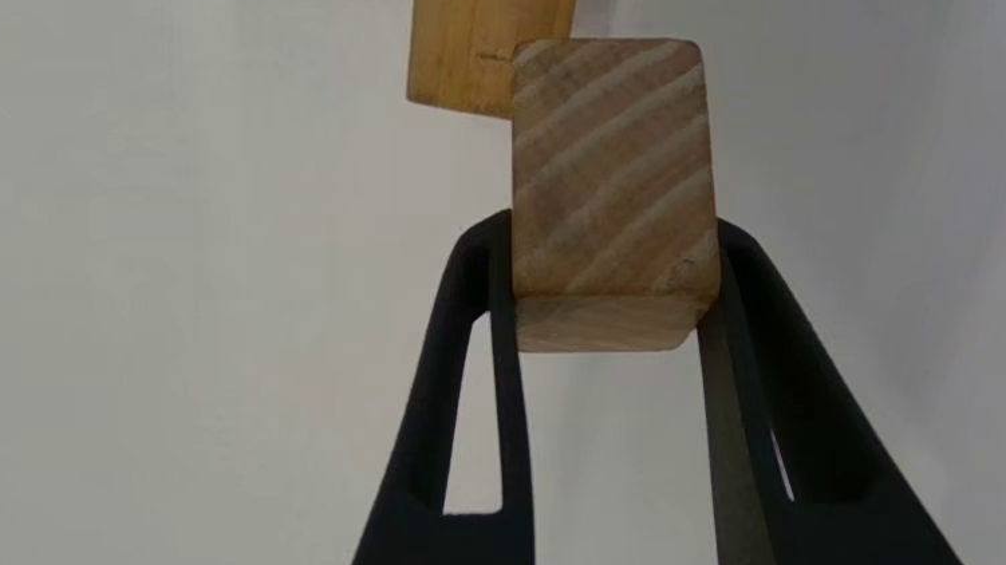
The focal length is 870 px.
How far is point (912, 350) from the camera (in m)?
0.237
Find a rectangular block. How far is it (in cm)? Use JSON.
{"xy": [616, 245], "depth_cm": 10.6}
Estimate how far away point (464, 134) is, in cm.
21.8
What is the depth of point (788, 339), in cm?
10.1
